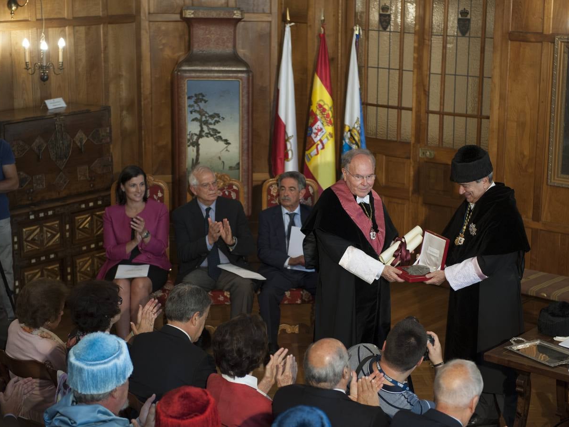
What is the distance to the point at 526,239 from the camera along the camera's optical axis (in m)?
4.41

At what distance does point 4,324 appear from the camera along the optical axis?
4163mm

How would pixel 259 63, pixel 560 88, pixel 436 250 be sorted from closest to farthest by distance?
pixel 436 250
pixel 560 88
pixel 259 63

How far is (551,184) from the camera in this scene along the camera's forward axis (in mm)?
6354

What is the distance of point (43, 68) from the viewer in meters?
6.53

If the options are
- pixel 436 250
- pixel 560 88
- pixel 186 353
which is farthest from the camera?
pixel 560 88

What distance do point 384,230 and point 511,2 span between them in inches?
104

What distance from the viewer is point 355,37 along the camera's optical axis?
738 centimetres

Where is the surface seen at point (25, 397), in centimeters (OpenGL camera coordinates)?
(-116, -83, -359)

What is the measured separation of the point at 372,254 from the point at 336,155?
3.17m

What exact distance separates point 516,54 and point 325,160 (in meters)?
1.96

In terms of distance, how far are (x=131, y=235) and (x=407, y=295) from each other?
2616 mm

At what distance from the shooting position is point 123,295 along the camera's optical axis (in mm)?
5504

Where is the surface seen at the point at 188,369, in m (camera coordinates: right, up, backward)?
(-0.42, -0.68, -3.49)

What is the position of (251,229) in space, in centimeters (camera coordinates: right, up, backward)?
(-32, -16, -760)

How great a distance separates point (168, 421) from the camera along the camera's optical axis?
7.74 ft

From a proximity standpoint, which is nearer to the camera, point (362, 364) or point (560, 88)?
point (362, 364)

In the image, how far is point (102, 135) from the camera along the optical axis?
6.66m

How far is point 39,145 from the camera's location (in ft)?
20.2

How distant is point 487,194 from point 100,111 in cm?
347

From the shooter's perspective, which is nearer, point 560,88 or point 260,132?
point 560,88

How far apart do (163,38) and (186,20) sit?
0.28 metres

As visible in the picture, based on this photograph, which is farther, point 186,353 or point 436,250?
point 436,250
